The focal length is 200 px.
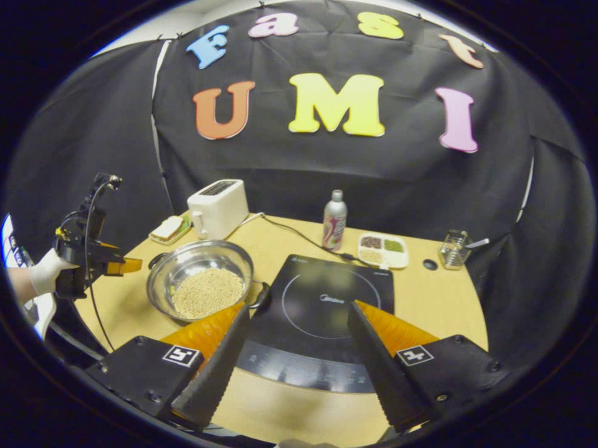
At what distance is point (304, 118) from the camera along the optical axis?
63.8cm

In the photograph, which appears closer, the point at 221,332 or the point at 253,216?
the point at 221,332

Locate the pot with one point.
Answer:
(171, 274)

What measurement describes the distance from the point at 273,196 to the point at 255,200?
0.087m

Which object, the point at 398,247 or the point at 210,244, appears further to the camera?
the point at 398,247

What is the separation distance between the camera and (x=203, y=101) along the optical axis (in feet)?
2.153

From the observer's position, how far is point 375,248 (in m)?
0.590

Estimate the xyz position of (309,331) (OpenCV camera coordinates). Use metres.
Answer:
(0.019, 0.219, 0.313)

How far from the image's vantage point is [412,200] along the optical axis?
0.682 metres

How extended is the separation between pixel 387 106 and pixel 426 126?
0.162 meters

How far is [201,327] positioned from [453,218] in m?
0.908

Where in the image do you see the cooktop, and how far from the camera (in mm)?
(327,298), 386 mm

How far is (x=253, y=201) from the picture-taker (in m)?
0.864

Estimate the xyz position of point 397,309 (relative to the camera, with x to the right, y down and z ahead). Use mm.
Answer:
(232, 225, 387)

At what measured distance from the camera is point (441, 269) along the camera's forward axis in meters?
0.492

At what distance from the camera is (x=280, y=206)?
33.38 inches

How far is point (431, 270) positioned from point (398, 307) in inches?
7.98

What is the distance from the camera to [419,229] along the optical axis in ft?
2.397

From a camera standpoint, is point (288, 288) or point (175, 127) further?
point (175, 127)
